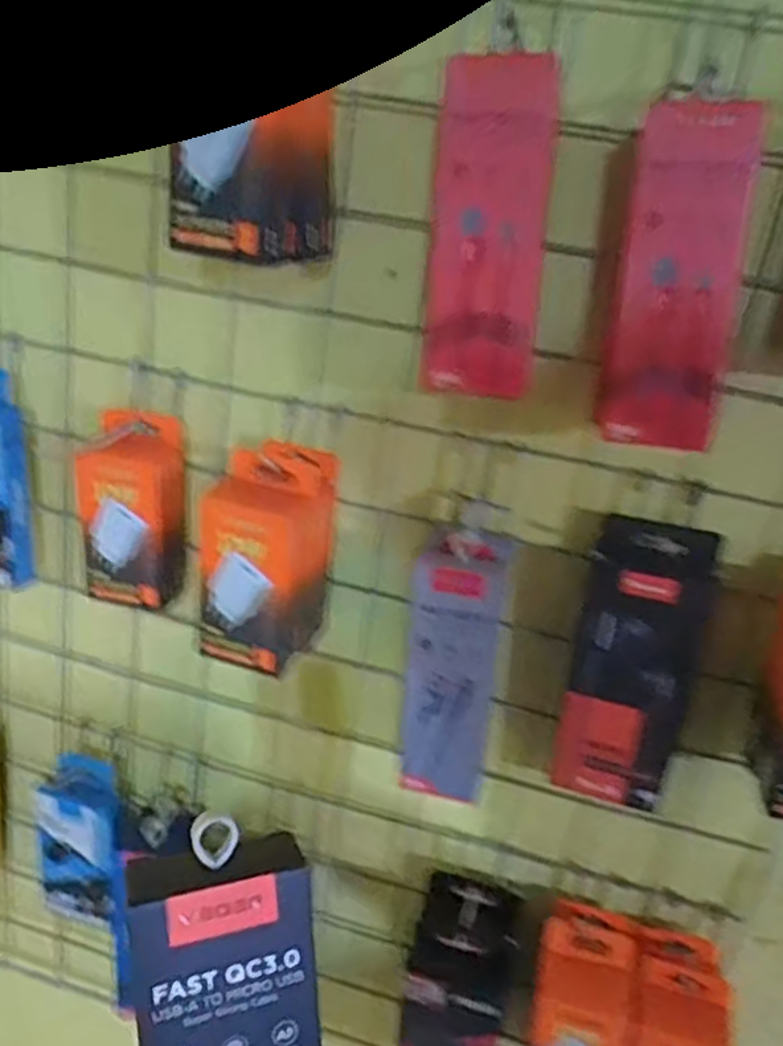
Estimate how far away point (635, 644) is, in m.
0.461
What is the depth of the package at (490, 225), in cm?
37.7
